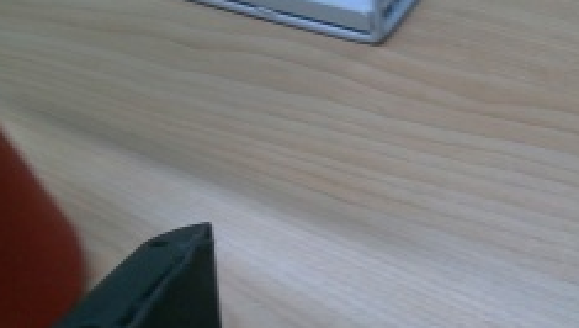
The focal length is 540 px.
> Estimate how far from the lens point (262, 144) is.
8.3in
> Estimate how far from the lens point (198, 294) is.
3.6in
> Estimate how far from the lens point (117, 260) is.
7.3in
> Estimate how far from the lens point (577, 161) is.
7.1in
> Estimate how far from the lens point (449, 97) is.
8.4in
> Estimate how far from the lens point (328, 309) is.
6.2in
